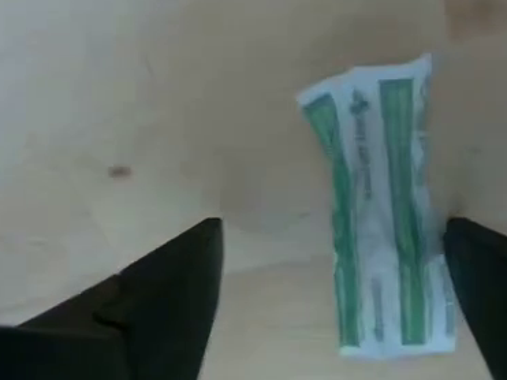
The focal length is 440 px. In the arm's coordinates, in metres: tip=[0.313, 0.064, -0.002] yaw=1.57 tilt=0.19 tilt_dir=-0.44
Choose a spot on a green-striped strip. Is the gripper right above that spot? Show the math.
Green-striped strip: at (320, 111)
Where the gripper would land: (332, 224)
Offset right in the picture ≈ -0.004 m
Offset up in the picture ≈ 0.030 m
Picture right, in the arm's axes = (cos(yaw), sin(yaw)) = (cos(1.57), sin(1.57)) = (0.001, 1.000)
Picture up, in the arm's axes = (-sin(yaw), cos(yaw)) = (-1.000, 0.001)
Move = offset right × picture right + offset up × picture up = -0.004 × (0.001, 1.000) + 0.030 × (-1.000, 0.001) = (-0.030, -0.004) m
Goal = tip + move = (0.313, 0.064) + (-0.030, -0.004) = (0.283, 0.060) m
Length of the move = √((-0.030)² + (-0.004)²) = 0.030 m
Lined up (within 0.02 m)? 0.030 ≥ 0.02, so no
